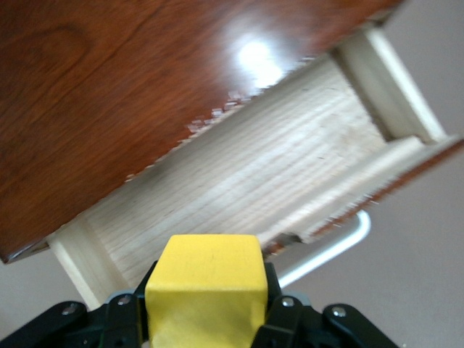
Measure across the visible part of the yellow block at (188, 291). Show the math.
Physical span ≈ 5.0 cm
Edges: (145, 291), (267, 291)
Span in the image = 267 − 145 = 122 px
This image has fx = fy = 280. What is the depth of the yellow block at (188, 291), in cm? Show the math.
Depth = focal length × physical span / span in the image = 280 × 5.0 / 122 = 11.5 cm
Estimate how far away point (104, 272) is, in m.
0.26
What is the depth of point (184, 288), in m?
0.11
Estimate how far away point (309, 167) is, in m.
0.28
